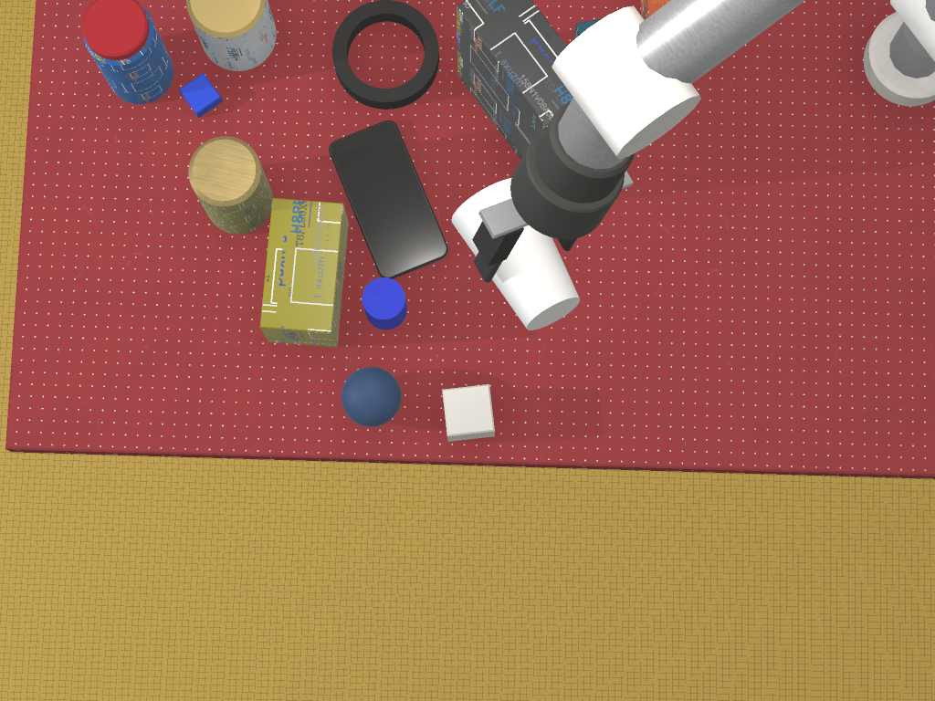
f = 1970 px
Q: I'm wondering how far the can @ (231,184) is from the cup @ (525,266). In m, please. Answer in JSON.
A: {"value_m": 0.39}
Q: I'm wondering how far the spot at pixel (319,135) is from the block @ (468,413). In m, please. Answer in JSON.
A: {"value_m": 0.32}
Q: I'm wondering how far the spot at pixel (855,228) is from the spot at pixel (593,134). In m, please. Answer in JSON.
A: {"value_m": 0.65}
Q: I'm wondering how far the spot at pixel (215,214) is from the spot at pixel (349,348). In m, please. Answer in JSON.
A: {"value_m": 0.18}
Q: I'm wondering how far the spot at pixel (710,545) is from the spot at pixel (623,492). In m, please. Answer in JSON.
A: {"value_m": 0.13}
